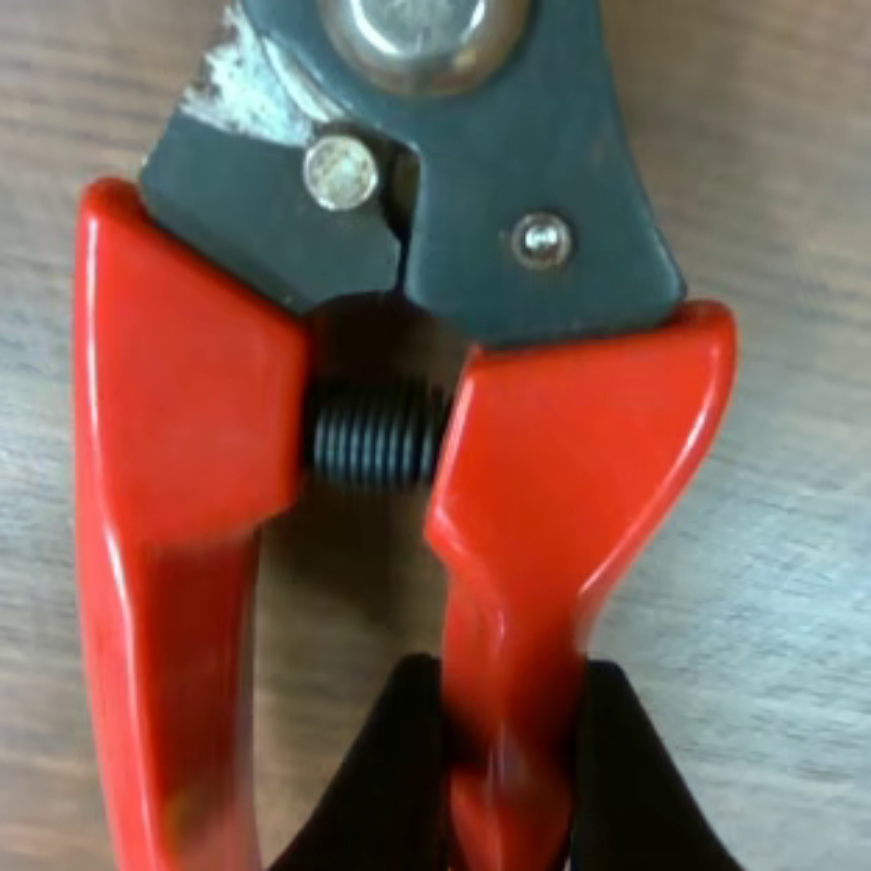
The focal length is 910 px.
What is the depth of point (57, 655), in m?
0.106
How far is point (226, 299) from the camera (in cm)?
6.8
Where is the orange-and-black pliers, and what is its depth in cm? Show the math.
Position in the image: (393, 154)
Edges: (73, 372), (733, 372)
Apparent span = 733 − 73 = 660 px
True span ≈ 5.0 cm
Distance = focal length × true span / apparent span = 910 × 5.0 / 660 = 6.9 cm
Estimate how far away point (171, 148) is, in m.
0.066
